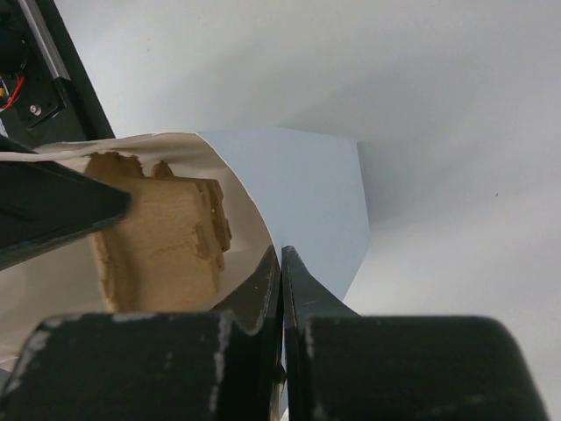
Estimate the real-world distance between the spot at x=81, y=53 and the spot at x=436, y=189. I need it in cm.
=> I get 49.4 centimeters.
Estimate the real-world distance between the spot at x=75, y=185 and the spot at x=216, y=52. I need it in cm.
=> I get 33.7 centimeters.
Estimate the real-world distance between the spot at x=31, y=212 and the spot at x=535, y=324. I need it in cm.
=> I get 45.0 centimeters.
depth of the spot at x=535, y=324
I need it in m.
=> Its depth is about 0.363 meters.
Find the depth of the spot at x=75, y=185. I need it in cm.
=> Roughly 14.2 centimeters.
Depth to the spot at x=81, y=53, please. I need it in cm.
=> I'd estimate 46.5 centimeters.
